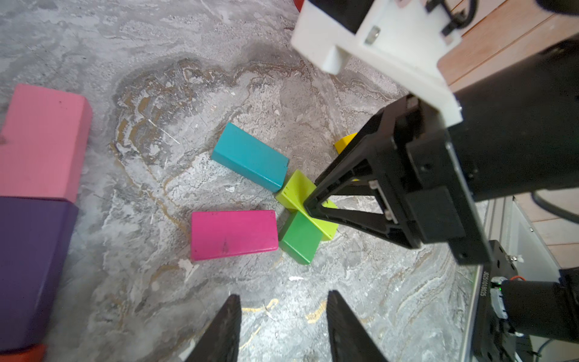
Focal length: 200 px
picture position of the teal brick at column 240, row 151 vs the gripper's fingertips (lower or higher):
higher
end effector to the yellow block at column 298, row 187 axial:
8.9 cm
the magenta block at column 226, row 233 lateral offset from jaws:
3.9 cm left
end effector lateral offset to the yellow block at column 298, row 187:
1.2 cm right
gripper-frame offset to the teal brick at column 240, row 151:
3.4 cm left, 3.9 cm up and 9.0 cm forward
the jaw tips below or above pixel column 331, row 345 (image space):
above
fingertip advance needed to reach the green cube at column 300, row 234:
6.5 cm
